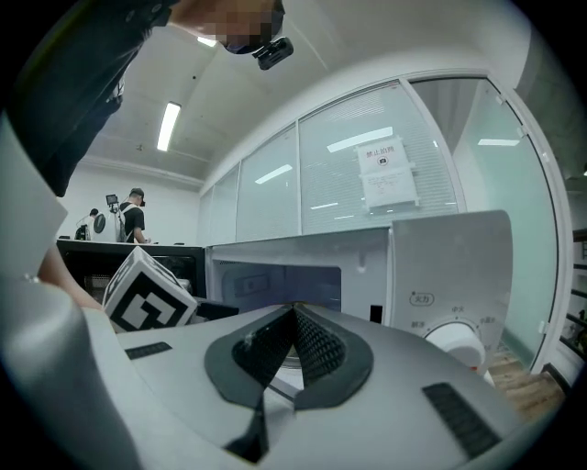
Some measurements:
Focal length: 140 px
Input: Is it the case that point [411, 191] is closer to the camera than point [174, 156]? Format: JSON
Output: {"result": true}
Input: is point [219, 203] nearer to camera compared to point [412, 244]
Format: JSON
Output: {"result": false}
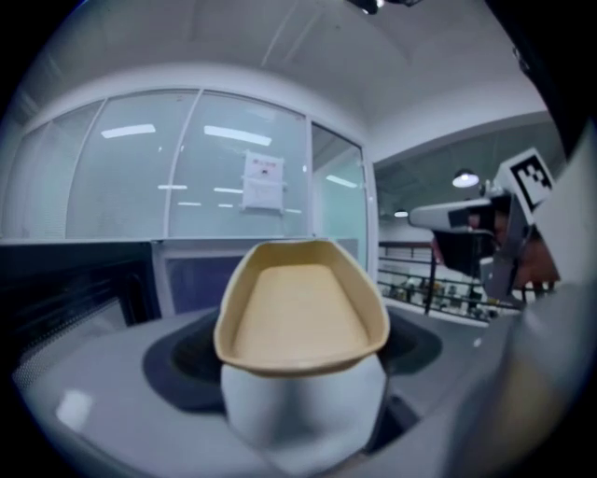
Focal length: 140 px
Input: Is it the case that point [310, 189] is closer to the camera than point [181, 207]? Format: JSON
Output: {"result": false}
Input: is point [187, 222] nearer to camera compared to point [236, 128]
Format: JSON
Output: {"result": true}
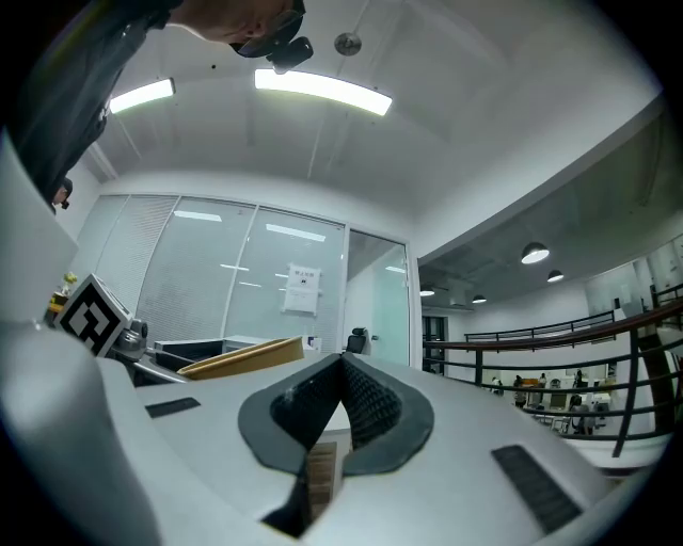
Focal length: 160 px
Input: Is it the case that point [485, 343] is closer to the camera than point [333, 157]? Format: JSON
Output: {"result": true}
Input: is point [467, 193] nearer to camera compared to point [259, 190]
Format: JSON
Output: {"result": true}
